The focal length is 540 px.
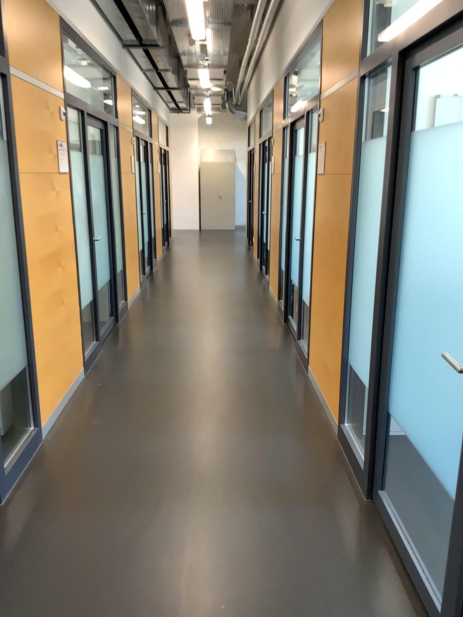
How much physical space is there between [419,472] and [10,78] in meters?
2.96

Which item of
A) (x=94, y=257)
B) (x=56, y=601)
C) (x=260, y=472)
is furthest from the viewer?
(x=94, y=257)

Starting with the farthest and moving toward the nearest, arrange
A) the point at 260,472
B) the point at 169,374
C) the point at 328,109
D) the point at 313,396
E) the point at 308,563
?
the point at 169,374
the point at 313,396
the point at 328,109
the point at 260,472
the point at 308,563

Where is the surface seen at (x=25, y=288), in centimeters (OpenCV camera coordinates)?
(-111, -11, 290)

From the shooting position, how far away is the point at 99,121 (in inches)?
193

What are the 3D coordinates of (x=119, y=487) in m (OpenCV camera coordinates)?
(-0.57, 0.91, 2.74)

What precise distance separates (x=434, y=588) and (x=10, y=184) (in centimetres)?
270

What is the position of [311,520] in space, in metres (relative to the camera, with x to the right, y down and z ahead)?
(0.37, 0.98, 2.49)

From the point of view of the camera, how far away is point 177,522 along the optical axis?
97.2 inches

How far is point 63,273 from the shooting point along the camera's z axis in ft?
11.8

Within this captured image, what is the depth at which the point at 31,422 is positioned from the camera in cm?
299

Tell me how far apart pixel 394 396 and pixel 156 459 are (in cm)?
136

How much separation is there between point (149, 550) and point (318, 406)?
1.73 meters

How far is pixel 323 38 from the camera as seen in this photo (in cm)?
352

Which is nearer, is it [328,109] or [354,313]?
[354,313]

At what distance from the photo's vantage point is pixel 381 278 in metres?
2.38

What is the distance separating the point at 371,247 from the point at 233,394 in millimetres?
1641

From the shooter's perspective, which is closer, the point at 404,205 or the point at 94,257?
the point at 404,205

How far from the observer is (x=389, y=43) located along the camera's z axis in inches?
83.2

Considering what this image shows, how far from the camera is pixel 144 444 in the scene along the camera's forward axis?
10.4 feet

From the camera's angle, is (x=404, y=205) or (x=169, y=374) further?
(x=169, y=374)

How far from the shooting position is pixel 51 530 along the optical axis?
7.89 feet

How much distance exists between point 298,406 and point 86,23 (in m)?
3.47
